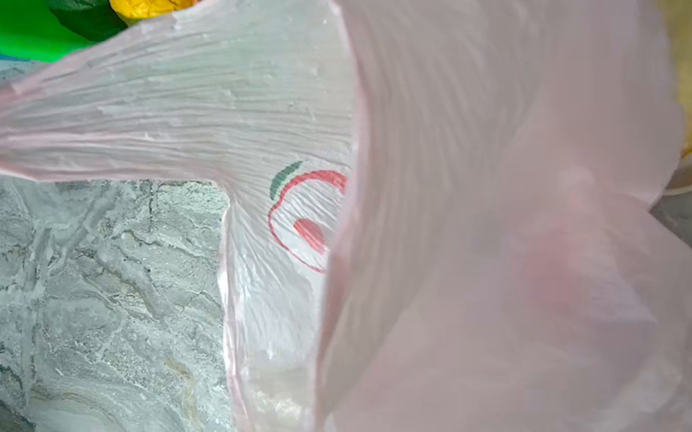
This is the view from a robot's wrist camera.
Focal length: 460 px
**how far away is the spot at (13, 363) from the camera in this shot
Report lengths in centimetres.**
About 46.1 centimetres

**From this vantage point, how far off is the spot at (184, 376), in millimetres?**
About 387 millimetres

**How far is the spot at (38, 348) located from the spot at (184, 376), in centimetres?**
About 18.5 centimetres

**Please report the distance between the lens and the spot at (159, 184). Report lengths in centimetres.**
About 40.0 centimetres

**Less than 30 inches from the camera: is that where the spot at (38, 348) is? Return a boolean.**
True

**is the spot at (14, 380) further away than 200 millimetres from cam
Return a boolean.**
True

